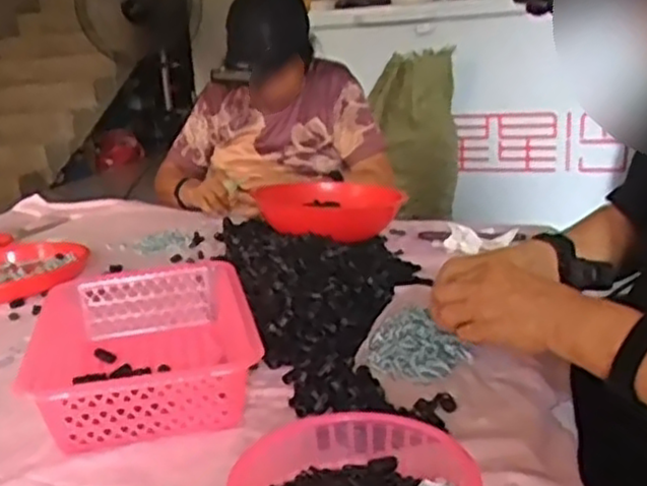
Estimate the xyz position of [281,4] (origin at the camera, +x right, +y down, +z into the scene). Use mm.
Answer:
(-73, -418, 1311)

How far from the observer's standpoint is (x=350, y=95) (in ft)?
4.71

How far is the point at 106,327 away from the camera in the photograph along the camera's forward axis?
0.86 m

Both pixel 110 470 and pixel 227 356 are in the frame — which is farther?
pixel 227 356

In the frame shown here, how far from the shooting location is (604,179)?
83.51 inches

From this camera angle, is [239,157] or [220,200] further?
[239,157]

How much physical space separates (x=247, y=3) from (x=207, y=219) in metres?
0.39

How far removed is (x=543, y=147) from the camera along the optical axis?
2141 mm

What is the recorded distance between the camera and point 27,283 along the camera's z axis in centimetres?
104.4

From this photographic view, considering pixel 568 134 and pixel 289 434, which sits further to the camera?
pixel 568 134

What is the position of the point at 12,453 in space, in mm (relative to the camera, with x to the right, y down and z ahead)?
(-273, 185, 647)

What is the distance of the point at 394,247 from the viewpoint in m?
1.12

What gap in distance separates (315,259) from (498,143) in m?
1.40

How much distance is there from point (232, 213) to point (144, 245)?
0.22 metres

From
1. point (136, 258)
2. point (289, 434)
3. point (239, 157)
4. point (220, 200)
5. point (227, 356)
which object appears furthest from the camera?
point (239, 157)

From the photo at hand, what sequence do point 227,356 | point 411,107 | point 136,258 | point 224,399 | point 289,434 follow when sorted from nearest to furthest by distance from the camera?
1. point 289,434
2. point 224,399
3. point 227,356
4. point 136,258
5. point 411,107

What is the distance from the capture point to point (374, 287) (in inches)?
36.56

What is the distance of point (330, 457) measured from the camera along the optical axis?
596 millimetres

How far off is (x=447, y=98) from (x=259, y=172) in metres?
0.92

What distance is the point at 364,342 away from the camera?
2.702 ft

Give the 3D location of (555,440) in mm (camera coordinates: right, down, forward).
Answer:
(194, 166, 637)

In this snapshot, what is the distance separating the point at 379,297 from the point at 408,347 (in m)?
0.14

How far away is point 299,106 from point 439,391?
0.83m
